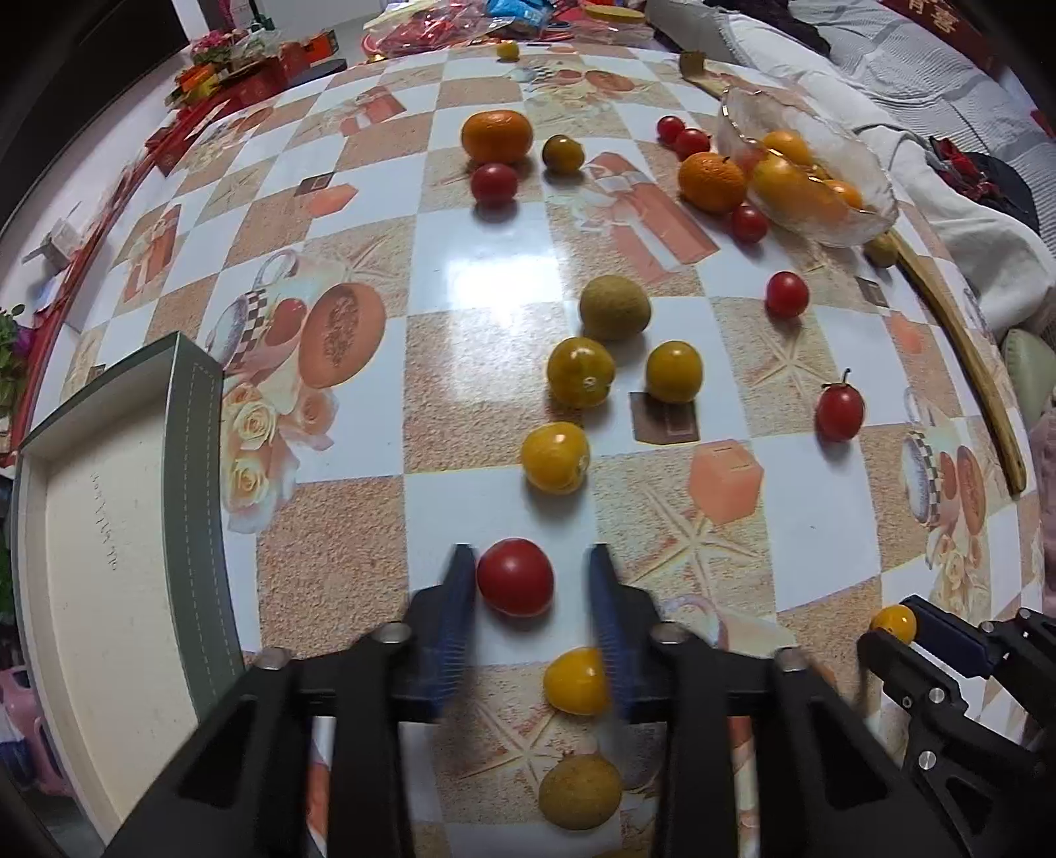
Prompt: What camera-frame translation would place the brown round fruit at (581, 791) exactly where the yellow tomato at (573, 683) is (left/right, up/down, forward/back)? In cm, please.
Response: Left 0.2 centimeters; up 3.3 centimeters; forward 1.5 centimeters.

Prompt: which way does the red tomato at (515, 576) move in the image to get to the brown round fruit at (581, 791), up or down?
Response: Down.

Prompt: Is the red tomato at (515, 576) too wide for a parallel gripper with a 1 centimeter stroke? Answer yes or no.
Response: Yes.

